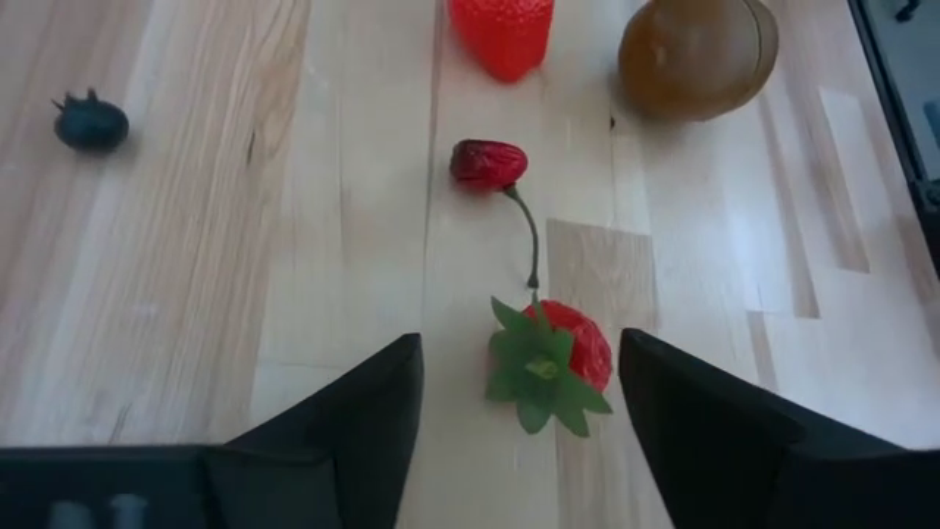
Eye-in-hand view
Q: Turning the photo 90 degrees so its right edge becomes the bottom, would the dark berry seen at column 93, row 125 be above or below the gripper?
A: above
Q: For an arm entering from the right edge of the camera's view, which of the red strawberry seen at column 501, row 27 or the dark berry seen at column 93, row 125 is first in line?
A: the red strawberry
